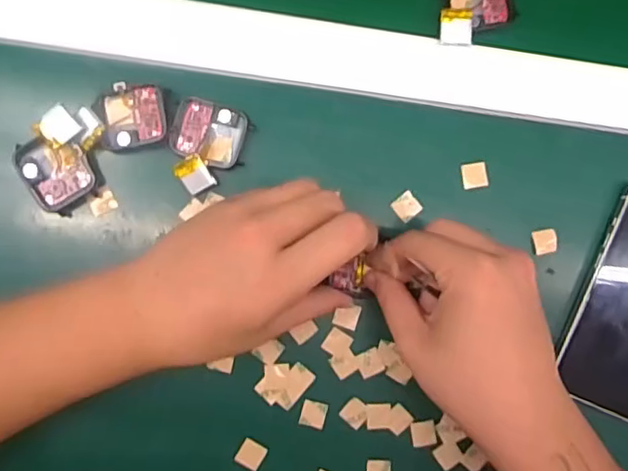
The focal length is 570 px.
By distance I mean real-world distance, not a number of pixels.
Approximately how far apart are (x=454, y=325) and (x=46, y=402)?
21.3cm

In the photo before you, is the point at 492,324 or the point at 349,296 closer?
the point at 492,324

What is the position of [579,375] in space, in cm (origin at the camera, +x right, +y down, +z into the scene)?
(16.8, 8.9, 36.1)

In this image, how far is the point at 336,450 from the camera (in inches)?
14.06

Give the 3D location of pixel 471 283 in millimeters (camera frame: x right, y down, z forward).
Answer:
(75, 23, 270)

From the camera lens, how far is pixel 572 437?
286 millimetres

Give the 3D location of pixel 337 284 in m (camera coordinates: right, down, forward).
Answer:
(0.014, 0.030, 0.345)

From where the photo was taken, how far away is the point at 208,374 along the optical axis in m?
0.347

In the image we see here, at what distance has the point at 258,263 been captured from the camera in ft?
0.875

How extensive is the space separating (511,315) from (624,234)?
146mm

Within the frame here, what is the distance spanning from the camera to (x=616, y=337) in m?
0.364

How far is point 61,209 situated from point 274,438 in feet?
0.624

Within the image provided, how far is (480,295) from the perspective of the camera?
26.8 centimetres

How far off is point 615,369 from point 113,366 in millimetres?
306

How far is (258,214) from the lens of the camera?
279 mm

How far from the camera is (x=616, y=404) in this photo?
36.7cm

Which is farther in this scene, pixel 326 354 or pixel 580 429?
pixel 326 354

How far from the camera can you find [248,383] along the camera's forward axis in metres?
0.350

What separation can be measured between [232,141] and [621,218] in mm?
250

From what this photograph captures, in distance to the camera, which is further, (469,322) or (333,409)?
(333,409)

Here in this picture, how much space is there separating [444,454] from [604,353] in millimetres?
120
